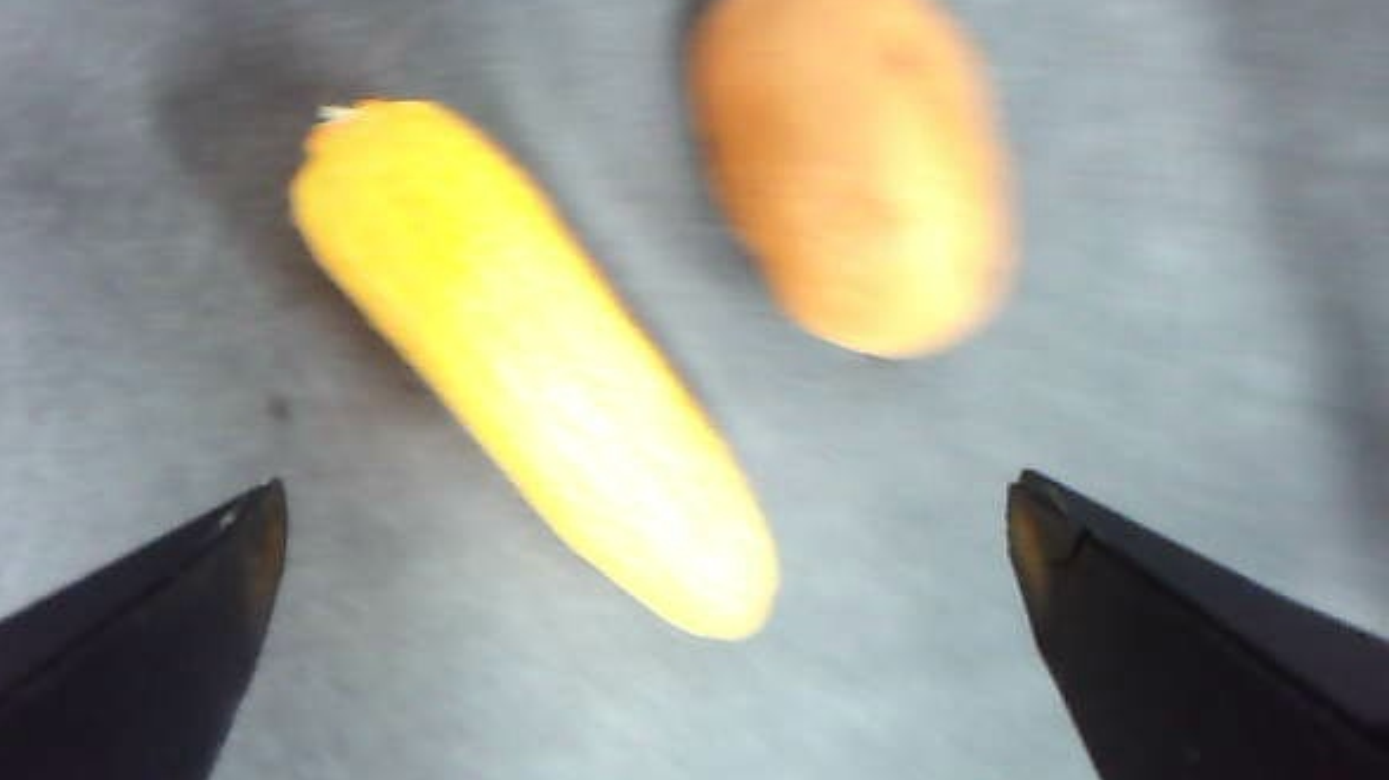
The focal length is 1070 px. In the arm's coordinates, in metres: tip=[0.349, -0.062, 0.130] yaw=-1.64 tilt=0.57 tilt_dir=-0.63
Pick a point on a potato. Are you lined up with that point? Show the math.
Potato: pixel (849, 140)
Going straight down, the gripper lands at: (512, 480)
Offset right in the image: about 0.063 m
Offset up in the image: about 0.069 m
Image right, in the arm's axes = (cos(yaw), sin(yaw)) = (cos(-1.64), sin(-1.64)) = (-0.069, -0.998)
Image up, in the arm's axes = (-sin(yaw), cos(yaw)) = (0.998, -0.069)
Move = offset right * image right + offset up * image up = 0.063 * (-0.069, -0.998) + 0.069 * (0.998, -0.069) = (0.065, -0.068) m
Target = tip + move = (0.349, -0.062) + (0.065, -0.068) = (0.414, -0.130) m
Length of the move = sqrt(0.065^2 + (-0.068)^2) = 0.094 m
Lined up (within 0.02 m)? 0.094 >= 0.02, so no
